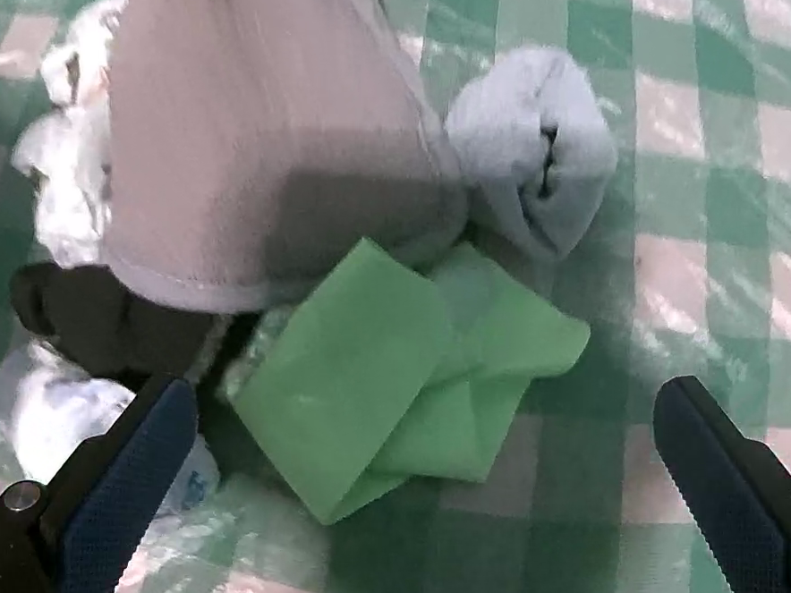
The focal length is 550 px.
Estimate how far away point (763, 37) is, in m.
0.21
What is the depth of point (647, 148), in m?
0.20
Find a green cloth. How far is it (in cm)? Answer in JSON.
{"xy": [395, 373], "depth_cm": 14.4}
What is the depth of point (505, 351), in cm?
15.8
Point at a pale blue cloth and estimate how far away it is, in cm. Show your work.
Position in the image: (530, 134)
Edge pixels: (506, 55), (564, 255)
Size in pixels = √((564 − 506)² + (255 − 55)²) = 208 px
Real size ≈ 6.3 cm
Depth = focal length × real size ÷ size in pixels = 550 × 6.3 ÷ 208 = 16.7 cm
